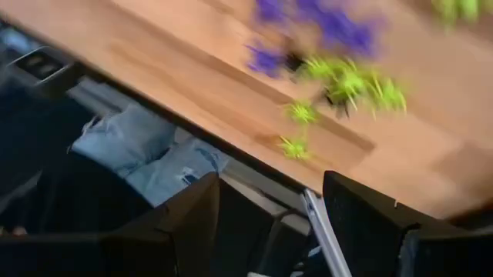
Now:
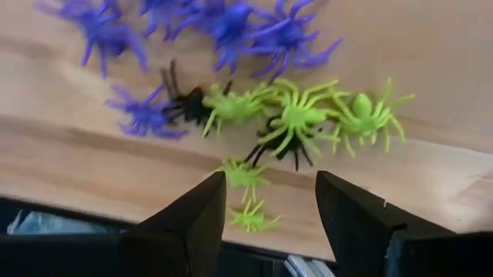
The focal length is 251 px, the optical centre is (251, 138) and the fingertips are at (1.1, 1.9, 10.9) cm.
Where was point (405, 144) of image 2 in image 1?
[406, 116]
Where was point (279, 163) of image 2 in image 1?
[329, 111]
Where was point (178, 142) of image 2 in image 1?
[272, 80]
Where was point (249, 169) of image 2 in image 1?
[308, 109]
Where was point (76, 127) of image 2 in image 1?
[215, 55]
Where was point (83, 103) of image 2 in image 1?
[231, 43]
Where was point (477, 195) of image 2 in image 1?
[446, 171]
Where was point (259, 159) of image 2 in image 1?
[317, 104]
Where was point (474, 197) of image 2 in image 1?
[446, 174]
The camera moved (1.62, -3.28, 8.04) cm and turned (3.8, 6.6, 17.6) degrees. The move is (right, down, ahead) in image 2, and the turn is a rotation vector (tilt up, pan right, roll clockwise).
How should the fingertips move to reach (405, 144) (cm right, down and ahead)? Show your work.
Match in image 1: (406, 116)
Lens distortion: small
With the camera's turn undone = (406, 116) rotated by (-3.8, -6.6, -17.6) degrees = (358, 95)
Parallax in y = 95 - 144 = -49 px
Pixels from centre = 95 - 138 = -43 px
Depth = (focal length * move down - pixels from centre * move ahead) / parallax = (251 * (-3.28) - (-43) * 8.04) / (-49) = (-823.28 - (-345.72)) / (-49) = -477.56 / (-49) = 9.7 cm
Right of the camera = (x - centre x) * depth / focal length = (405 - 251) * 9.7 / 251 = 6.0 cm
Down from the camera = (y - centre y) * depth / focal length = (144 - 138) * 9.7 / 251 = 0.2 cm
From the fingertips = (right, down, depth) - fingertips = (6.0, 0.2, 9.7) - (1.1, 1.9, 10.9) = (4.9, -1.7, -1.2) cm
Would the fingertips close on that exact spot? no
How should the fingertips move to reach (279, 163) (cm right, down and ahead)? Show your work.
Match in image 1: (329, 111)
Lens distortion: small
With the camera's turn undone = (329, 111) rotated by (-3.8, -6.6, -17.6) degrees = (289, 111)
Parallax in y = 111 - 163 = -52 px
Pixels from centre = 111 - 138 = -27 px
Depth = (focal length * move down - pixels from centre * move ahead) / parallax = (251 * (-3.28) - (-27) * 8.04) / (-52) = (-823.28 - (-217.08)) / (-52) = -606.2 / (-52) = 11.7 cm
Right of the camera = (x - centre x) * depth / focal length = (279 - 251) * 11.7 / 251 = 1.3 cm
Down from the camera = (y - centre y) * depth / focal length = (163 - 138) * 11.7 / 251 = 1.2 cm
From the fingertips = (right, down, depth) - fingertips = (1.3, 1.2, 11.7) - (1.1, 1.9, 10.9) = (0.2, -0.7, 0.8) cm
Would the fingertips close on that exact spot? maybe
